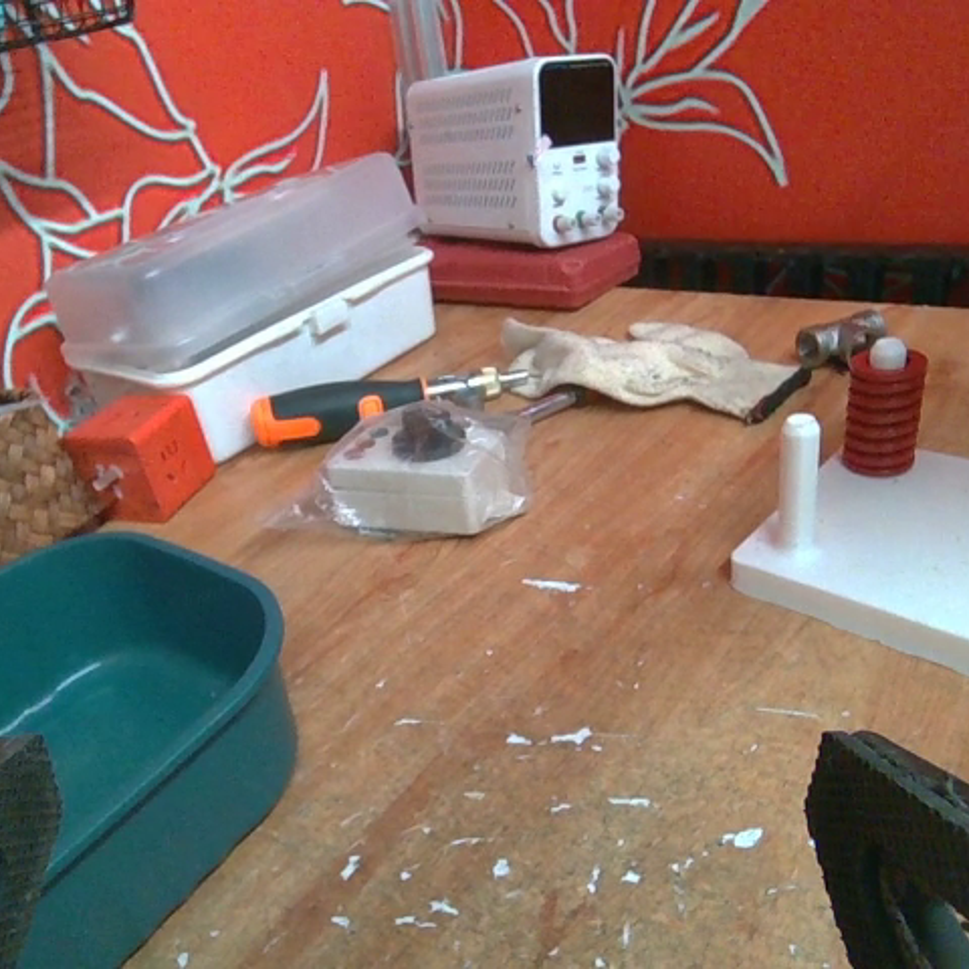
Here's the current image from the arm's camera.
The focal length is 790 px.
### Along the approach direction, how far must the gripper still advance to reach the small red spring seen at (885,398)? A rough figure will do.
Approximately 0.25 meters.

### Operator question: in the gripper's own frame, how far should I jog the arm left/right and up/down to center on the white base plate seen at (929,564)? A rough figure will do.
To center the white base plate seen at (929,564) on the tool axis, the gripper moves 0.19 meters right and 0.08 meters down.

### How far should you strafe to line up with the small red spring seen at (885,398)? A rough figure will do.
For the small red spring seen at (885,398): 0.20 meters right.

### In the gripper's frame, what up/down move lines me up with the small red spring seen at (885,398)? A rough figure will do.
The TCP, moving up or down in the gripper's frame to center on the small red spring seen at (885,398), needs to go 0.04 meters down.

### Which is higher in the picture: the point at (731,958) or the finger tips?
The finger tips are higher in the picture.

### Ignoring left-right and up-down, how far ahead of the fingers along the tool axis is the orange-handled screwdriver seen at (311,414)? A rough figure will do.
About 0.41 meters along the axis.

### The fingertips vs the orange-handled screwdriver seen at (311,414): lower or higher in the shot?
The fingertips are lower in the shot.

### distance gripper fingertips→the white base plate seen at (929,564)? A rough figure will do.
Roughly 0.28 meters.

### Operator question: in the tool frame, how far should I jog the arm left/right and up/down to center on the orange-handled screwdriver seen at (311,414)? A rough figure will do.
To line the gripper up with the orange-handled screwdriver seen at (311,414) in its own frame, it should move 0.08 meters left and 0.10 meters down.

